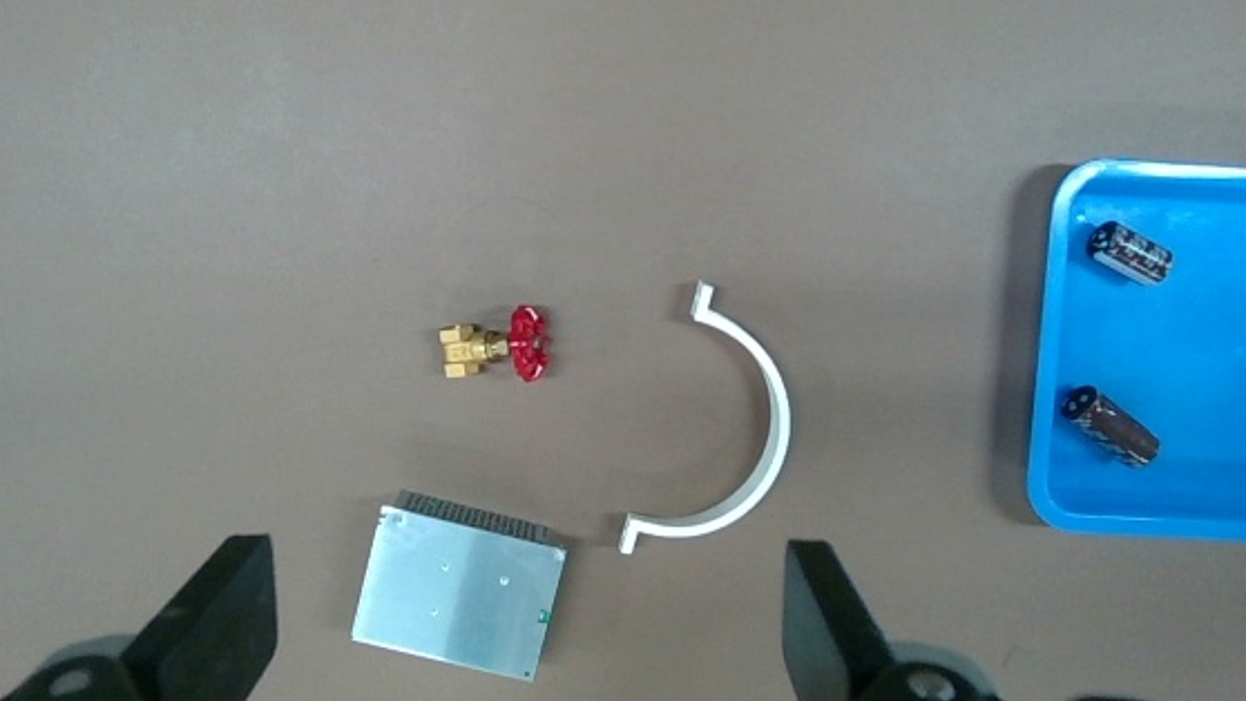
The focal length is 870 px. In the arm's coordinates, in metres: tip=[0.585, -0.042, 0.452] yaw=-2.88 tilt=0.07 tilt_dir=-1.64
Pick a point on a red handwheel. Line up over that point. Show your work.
Red handwheel: pixel (528, 327)
Where the gripper would land: (555, 333)
Gap right in the image ~ -0.017 m
Gap up in the image ~ 0.009 m
Image right, in the arm's axes = (cos(yaw), sin(yaw)) = (cos(-2.88), sin(-2.88)) = (-0.966, -0.259)
Image up, in the arm's axes = (-sin(yaw), cos(yaw)) = (0.259, -0.966)
Move = gap right * image right + gap up * image up = -0.017 * (-0.966, -0.259) + 0.009 * (0.259, -0.966) = (0.019, -0.004) m
Goal = tip + move = (0.585, -0.042) + (0.019, -0.004) = (0.604, -0.046) m
Distance to move = sqrt(0.019**2 + (-0.004)**2) = 0.019 m
Lined up before the move (within 0.02 m)? 0.019 < 0.02, so yes
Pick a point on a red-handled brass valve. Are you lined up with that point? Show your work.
Red-handled brass valve: pixel (470, 349)
Where the gripper would land: (555, 333)
Gap right in the image ~ -0.059 m
Gap up in the image ~ -0.007 m
Image right, in the arm's axes = (cos(yaw), sin(yaw)) = (cos(-2.88), sin(-2.88)) = (-0.966, -0.259)
Image up, in the arm's axes = (-sin(yaw), cos(yaw)) = (0.259, -0.966)
Move = gap right * image right + gap up * image up = -0.059 * (-0.966, -0.259) + (-0.007) * (0.259, -0.966) = (0.055, 0.022) m
Goal = tip + move = (0.585, -0.042) + (0.055, 0.022) = (0.640, -0.020) m
Distance to move = sqrt(0.055**2 + 0.022**2) = 0.059 m
Lined up (within 0.02 m)? 0.059 >= 0.02, so no
